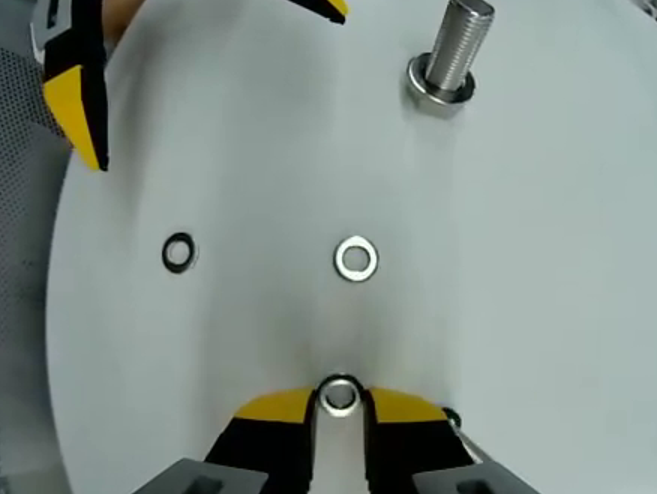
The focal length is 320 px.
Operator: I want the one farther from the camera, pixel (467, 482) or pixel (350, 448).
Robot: pixel (350, 448)
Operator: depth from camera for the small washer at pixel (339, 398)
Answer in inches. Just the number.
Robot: 4.9
